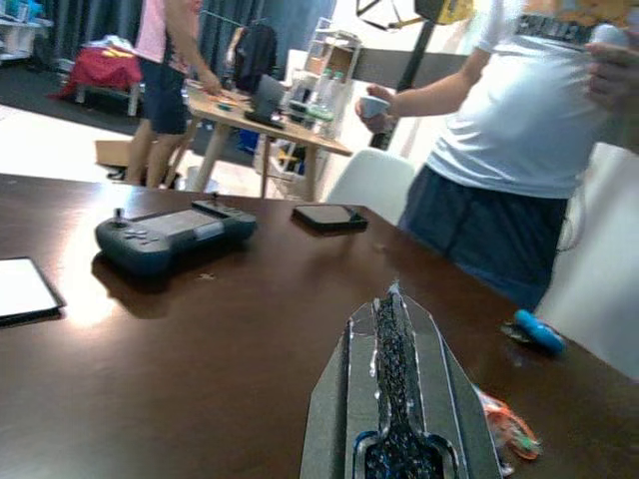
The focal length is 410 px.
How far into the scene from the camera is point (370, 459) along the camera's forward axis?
0.207 feet

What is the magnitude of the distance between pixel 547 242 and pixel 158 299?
799 millimetres

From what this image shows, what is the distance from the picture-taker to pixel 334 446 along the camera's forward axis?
0.065 metres

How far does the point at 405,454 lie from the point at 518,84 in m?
0.902

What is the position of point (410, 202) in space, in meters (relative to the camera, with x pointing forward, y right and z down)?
(0.986, 0.212, -0.089)

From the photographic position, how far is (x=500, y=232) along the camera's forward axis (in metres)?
0.864

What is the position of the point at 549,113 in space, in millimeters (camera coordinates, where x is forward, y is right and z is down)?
(782, 438, -243)

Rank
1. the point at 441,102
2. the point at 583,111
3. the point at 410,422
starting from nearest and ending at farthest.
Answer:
the point at 410,422 < the point at 583,111 < the point at 441,102

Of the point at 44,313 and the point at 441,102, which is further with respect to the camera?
the point at 441,102

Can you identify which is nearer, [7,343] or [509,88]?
[7,343]

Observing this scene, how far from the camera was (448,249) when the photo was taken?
90.6cm

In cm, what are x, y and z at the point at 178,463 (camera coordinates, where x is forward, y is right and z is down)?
(25.2, -9.0, 14.0)

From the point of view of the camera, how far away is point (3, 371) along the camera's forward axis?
0.274 m

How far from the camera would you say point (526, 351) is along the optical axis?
1.829ft

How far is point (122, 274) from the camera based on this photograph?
0.411 m

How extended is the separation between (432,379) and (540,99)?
86.5cm

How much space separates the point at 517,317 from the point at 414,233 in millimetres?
388

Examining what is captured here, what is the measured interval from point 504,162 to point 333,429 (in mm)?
876

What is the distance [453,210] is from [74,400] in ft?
2.605

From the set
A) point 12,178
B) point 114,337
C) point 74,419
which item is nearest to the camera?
point 74,419

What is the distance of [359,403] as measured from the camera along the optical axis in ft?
0.237

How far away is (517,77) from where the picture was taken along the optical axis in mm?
809
